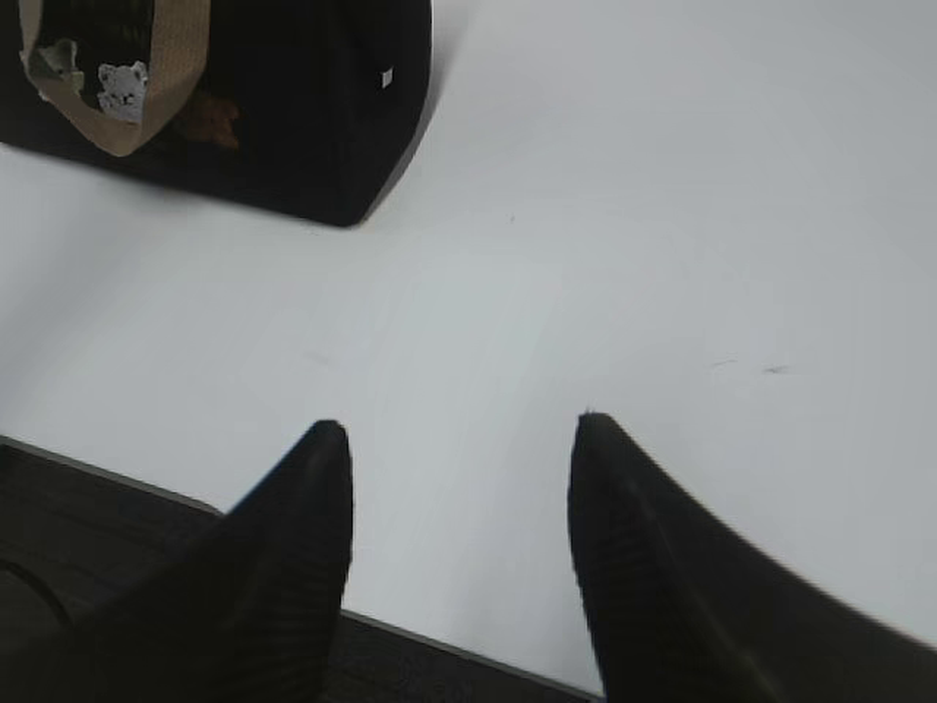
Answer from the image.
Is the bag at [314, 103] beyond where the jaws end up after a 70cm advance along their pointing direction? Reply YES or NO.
NO
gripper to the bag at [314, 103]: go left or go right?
Left
